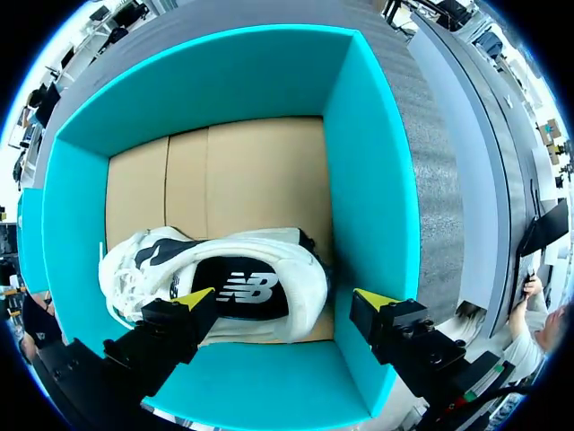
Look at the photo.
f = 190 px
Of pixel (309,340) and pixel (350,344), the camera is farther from pixel (309,340).
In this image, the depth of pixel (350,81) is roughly 110 mm.
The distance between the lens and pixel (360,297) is 93 mm.
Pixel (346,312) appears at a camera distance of 165 mm.
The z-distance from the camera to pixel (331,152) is 192 mm.
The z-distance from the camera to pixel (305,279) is 111 mm.
